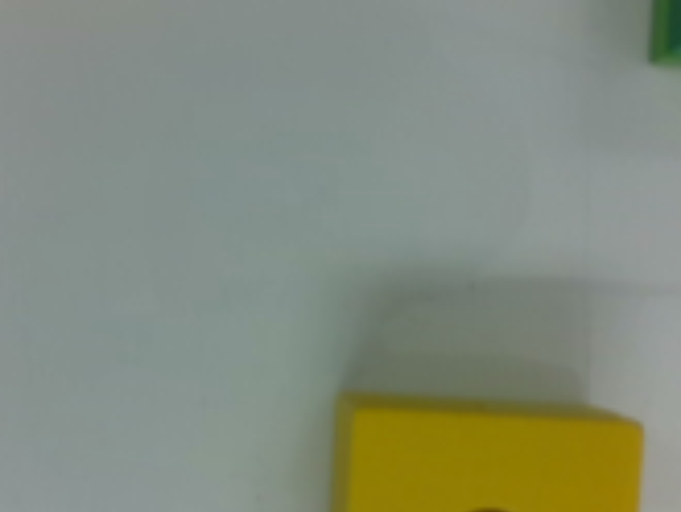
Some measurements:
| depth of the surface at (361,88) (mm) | 221 |
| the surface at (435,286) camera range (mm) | 221 |
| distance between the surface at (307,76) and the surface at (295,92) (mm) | 4 |
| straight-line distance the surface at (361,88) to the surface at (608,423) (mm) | 71 |
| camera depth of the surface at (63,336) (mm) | 215 |
